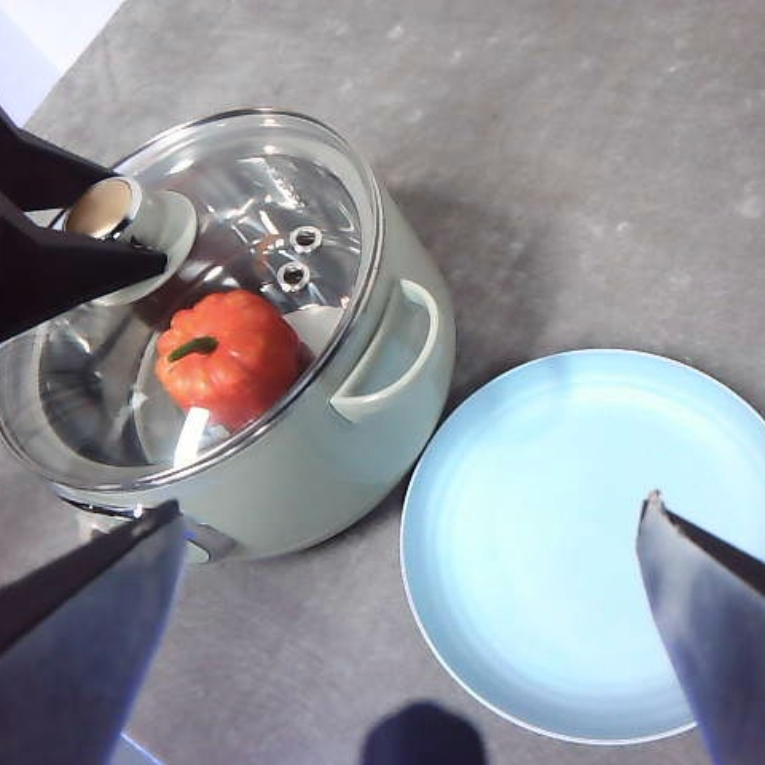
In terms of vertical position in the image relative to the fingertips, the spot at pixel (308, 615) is further down.
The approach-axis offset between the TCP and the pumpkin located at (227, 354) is 10 inches.
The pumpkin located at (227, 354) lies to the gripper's left.
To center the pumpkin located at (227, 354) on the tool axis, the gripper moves 4 inches left and 2 inches down.
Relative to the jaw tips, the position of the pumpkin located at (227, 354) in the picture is higher.
